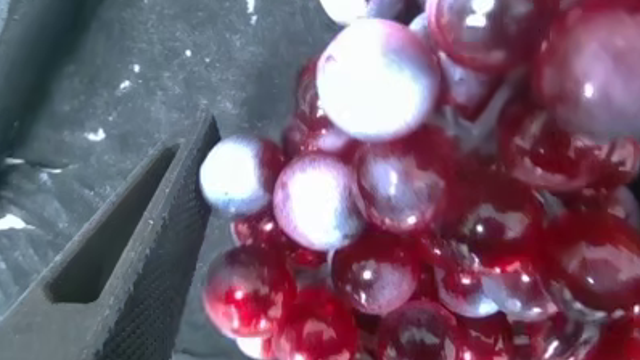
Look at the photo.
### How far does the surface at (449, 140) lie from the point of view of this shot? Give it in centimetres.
8.1

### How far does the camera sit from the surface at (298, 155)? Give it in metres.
0.098

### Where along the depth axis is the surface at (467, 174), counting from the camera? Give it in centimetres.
8.1

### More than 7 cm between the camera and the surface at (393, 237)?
Yep.

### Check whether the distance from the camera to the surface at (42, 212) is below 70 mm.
Nope.

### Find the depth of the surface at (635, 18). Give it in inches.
2.3

